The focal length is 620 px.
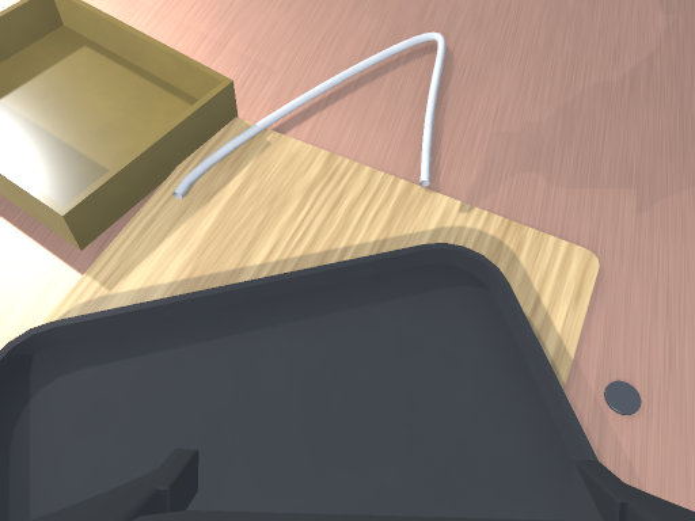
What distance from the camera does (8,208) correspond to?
37.2cm

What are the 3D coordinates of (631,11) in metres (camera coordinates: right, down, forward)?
(0.239, -0.209, 0.519)

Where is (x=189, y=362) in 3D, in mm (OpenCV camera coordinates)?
(-81, 52, 315)

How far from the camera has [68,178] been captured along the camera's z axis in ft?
1.26

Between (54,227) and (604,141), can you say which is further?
(604,141)

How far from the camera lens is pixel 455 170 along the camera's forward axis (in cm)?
40.7

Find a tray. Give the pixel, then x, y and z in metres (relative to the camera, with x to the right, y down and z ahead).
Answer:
(95,114), at (-0.170, -0.098, 0.416)

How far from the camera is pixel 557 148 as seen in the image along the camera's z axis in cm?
42.3

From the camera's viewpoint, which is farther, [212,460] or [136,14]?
[136,14]

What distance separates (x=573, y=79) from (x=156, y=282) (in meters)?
0.34

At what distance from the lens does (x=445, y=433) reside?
300 millimetres

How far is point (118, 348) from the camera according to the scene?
0.32 meters

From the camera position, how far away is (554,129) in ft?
1.42

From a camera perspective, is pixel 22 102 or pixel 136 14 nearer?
pixel 22 102

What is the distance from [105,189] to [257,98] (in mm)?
137

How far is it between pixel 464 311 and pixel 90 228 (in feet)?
0.71

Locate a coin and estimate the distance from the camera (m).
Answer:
(622, 398), 0.319 m

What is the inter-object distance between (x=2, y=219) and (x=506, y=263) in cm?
30.1

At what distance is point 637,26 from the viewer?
0.51 m
